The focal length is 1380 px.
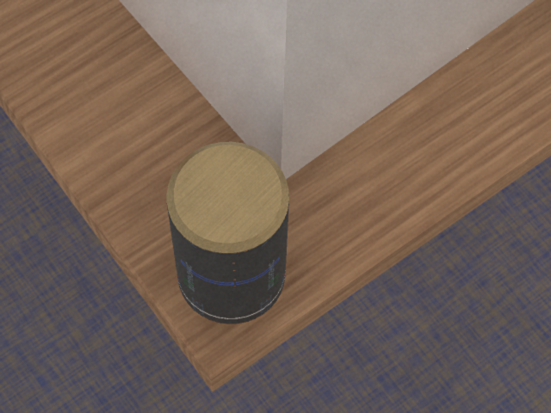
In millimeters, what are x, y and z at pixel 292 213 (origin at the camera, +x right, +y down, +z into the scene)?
(11, 5, 868)

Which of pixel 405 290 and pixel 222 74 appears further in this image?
pixel 405 290

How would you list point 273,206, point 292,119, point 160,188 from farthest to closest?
point 160,188, point 292,119, point 273,206

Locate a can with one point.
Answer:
(229, 231)

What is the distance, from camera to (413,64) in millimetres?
874

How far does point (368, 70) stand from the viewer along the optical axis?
82.9 centimetres

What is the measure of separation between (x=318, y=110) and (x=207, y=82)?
8.8 cm

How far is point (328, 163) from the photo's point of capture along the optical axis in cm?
88.3

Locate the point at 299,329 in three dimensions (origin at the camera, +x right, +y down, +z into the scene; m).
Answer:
(0.015, 0.077, 0.862)

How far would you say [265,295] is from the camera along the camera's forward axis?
2.653ft

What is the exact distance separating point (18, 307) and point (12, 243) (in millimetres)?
78

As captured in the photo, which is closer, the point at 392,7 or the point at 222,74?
the point at 392,7

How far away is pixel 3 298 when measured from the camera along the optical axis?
1.539 m

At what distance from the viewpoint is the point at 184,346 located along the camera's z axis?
84.0cm

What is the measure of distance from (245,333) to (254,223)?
0.124 meters

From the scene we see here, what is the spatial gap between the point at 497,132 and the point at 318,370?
0.663 m

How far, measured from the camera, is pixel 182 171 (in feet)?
2.441

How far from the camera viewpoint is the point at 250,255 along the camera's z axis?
738 millimetres
